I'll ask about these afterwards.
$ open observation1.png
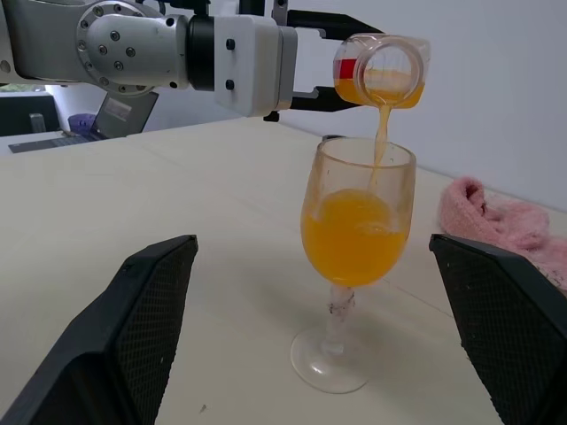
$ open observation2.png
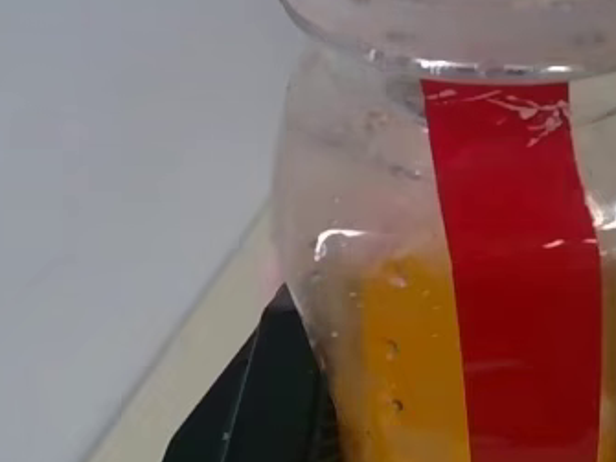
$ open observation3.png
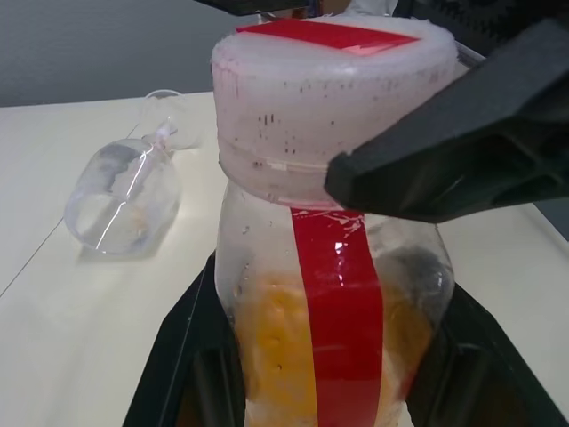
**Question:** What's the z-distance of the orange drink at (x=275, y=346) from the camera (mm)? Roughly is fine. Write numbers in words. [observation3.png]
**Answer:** sixty-one millimetres

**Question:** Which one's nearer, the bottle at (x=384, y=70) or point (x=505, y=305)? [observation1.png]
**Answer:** point (x=505, y=305)

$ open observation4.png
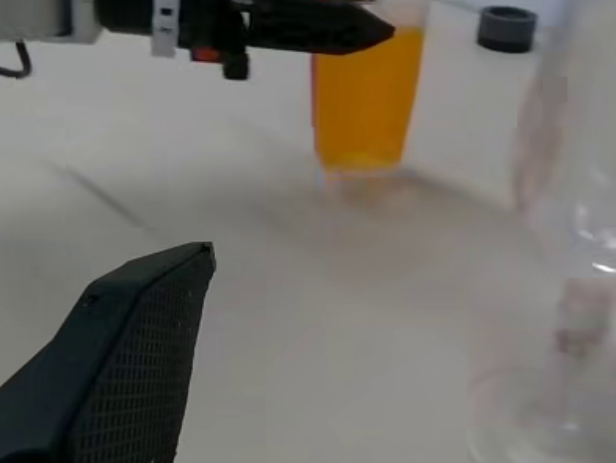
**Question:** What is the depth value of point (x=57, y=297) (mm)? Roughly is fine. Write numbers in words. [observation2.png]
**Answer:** five hundred twenty-five millimetres

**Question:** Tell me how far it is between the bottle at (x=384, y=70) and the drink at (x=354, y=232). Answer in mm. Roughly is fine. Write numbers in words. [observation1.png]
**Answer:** ninety-seven millimetres

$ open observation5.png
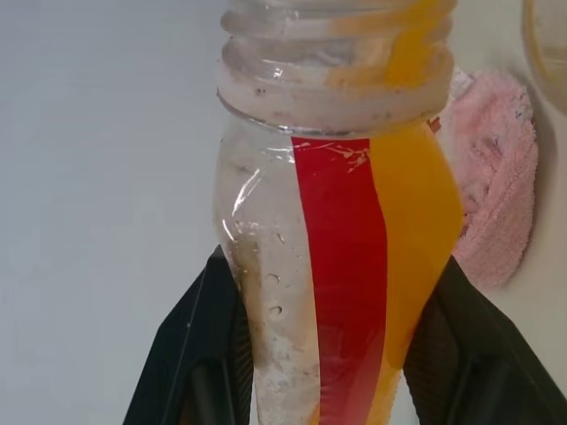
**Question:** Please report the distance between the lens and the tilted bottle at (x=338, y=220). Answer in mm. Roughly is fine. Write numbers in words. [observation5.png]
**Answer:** sixty millimetres

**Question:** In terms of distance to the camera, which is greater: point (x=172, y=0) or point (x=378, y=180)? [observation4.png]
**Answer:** point (x=378, y=180)

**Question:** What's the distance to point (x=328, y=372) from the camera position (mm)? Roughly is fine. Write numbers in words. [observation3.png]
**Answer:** sixty millimetres

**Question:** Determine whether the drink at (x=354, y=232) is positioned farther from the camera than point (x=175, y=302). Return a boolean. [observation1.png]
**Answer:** true

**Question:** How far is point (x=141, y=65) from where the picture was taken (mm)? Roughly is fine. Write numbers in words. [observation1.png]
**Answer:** two hundred twenty-two millimetres

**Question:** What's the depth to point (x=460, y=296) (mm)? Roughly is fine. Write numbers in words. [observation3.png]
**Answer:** sixty-eight millimetres

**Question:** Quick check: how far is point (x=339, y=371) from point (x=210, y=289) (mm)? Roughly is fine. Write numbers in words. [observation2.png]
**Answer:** five hundred twenty millimetres

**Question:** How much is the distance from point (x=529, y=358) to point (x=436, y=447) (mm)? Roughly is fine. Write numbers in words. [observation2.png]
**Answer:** thirteen millimetres

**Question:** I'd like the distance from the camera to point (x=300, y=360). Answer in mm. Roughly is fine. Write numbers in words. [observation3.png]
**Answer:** sixty-one millimetres

